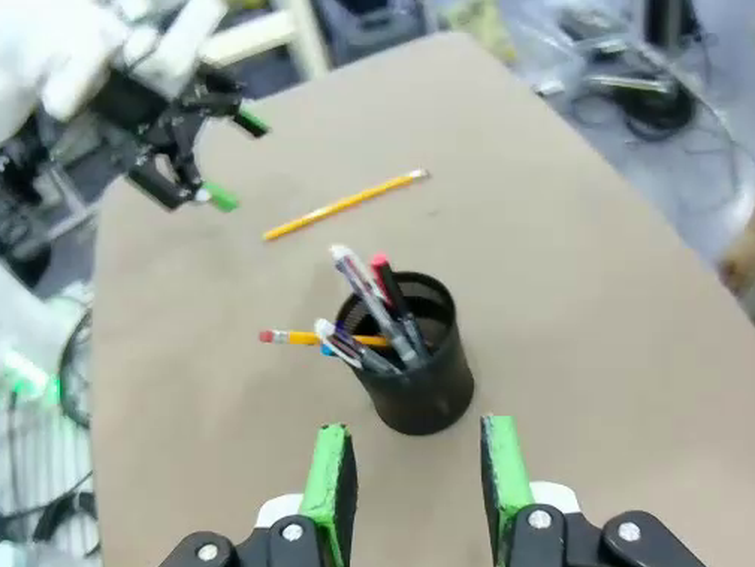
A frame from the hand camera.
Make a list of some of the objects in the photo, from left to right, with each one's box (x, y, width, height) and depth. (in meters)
white multicolor pen: [314, 319, 85, 55]; 0.313 m
white multicolor pen: [330, 245, 92, 125]; 0.351 m
black mesh pencil cup: [336, 272, 138, 163]; 0.358 m

